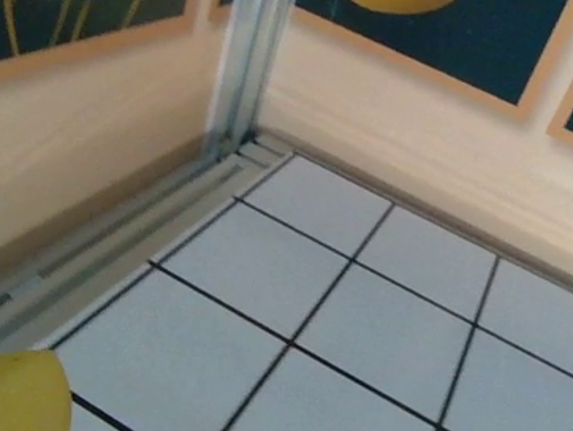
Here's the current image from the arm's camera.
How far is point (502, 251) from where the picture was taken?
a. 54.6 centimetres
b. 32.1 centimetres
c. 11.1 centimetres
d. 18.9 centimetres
a
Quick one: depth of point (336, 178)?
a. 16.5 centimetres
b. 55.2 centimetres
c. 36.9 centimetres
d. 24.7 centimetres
b
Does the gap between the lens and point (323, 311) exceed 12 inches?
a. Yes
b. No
a
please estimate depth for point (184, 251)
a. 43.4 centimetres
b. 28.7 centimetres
a
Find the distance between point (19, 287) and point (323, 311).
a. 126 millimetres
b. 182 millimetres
b
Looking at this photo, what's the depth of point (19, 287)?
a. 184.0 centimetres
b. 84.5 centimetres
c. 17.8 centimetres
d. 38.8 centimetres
d
